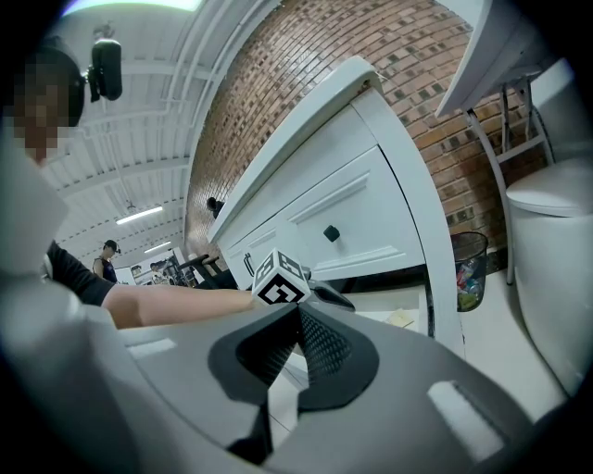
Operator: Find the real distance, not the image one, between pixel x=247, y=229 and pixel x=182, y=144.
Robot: The estimated distance from pixel x=182, y=144 to pixel x=247, y=229 is 2.787 meters.
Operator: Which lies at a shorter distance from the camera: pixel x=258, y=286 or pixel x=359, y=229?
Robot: Of pixel x=258, y=286 and pixel x=359, y=229, the camera is closer to pixel x=258, y=286.
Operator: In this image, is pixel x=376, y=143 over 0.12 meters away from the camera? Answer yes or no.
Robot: Yes.
